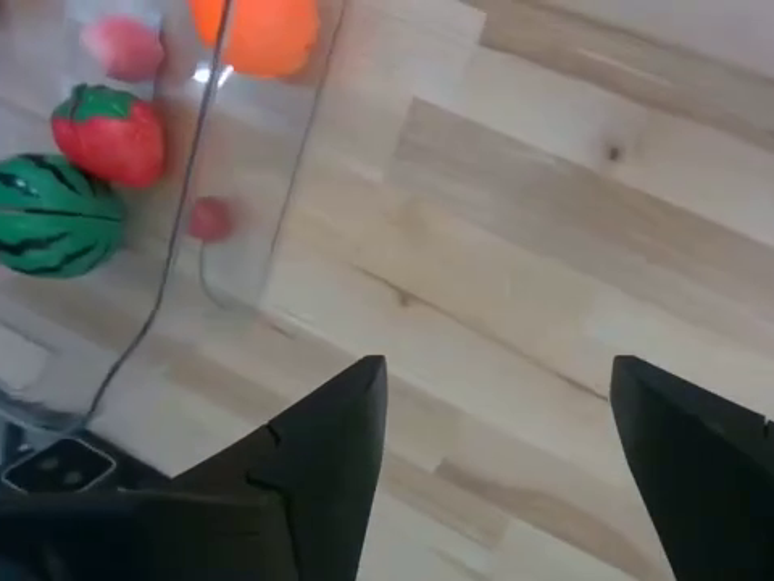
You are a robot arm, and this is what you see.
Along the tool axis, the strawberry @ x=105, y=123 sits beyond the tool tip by 149 mm.
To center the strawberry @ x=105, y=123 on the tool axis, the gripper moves 172 mm to the left and 44 mm up.
